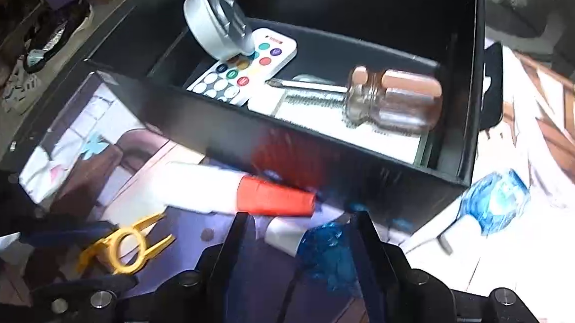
The distance between the lens and the black box near [351, 8] is seventeen centimetres.
Judging from the image, the orange cap near [258, 197] is about four centimetres long.
As the crow flies, the screwdriver near [401, 101] to the orange cap near [258, 197] is eight centimetres.
